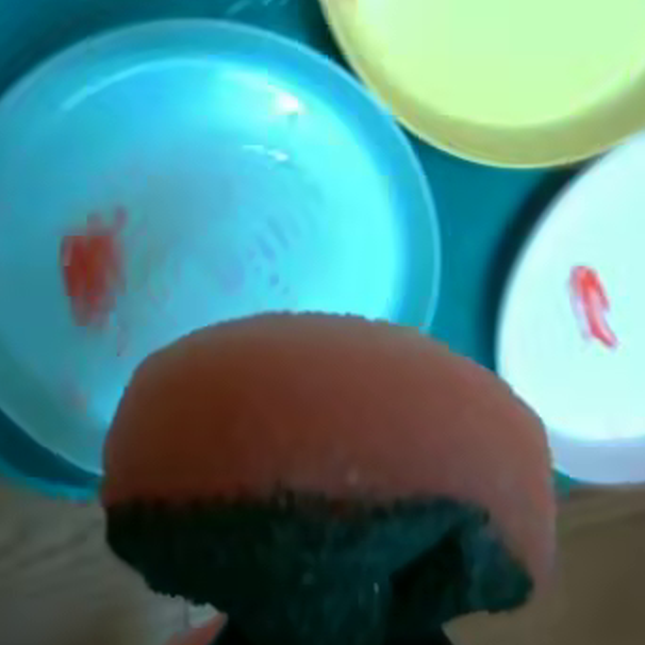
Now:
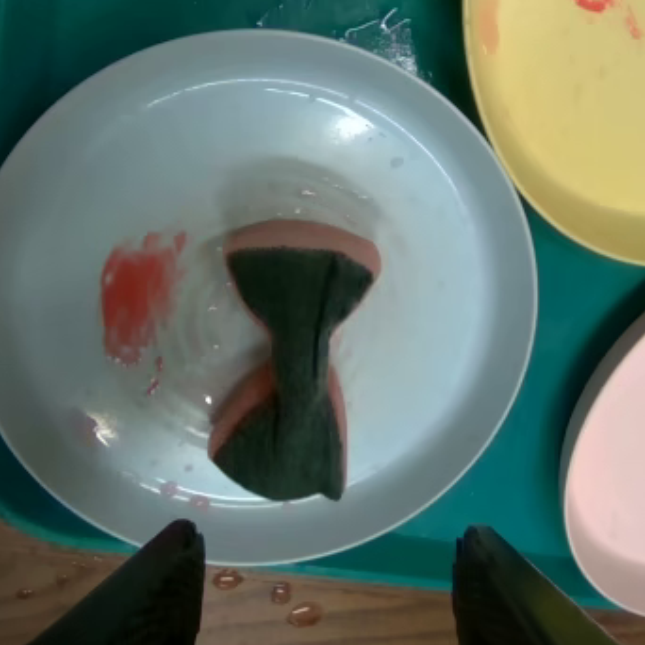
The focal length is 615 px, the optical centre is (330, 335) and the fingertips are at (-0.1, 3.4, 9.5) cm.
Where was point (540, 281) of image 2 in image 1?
[436, 202]
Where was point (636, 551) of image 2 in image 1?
[587, 431]
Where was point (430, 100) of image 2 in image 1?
[311, 62]
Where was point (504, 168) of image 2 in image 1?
[382, 105]
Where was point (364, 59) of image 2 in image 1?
[248, 35]
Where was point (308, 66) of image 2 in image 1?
[203, 47]
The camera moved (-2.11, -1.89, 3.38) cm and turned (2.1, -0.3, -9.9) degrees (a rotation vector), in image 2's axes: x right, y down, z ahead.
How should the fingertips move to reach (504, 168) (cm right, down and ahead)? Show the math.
In image 1: (382, 105)
Lens distortion: small
With the camera's turn undone = (382, 105) rotated by (-2.1, 0.3, 9.9) degrees = (421, 143)
Shift in x = 421 - 504 = -83 px
Pixels from centre = 421 - 330 = 91 px
Depth = (focal length * move right - pixels from centre * move ahead) / shift = (615 * (-2.11) - 91 * 3.38) / (-83) = (-1297.65 - 307.58) / (-83) = -1605.23 / (-83) = 19.3 cm
Right of the camera = (x - centre x) * depth / focal length = (504 - 330) * 19.3 / 615 = 5.5 cm
Down from the camera = (y - centre y) * depth / focal length = (168 - 335) * 19.3 / 615 = -5.2 cm
From the fingertips = (right, down, depth) - fingertips = (5.5, -5.2, 19.3) - (-0.1, 3.4, 9.5) = (5.6, -8.6, 9.8) cm
Between the fingers? no
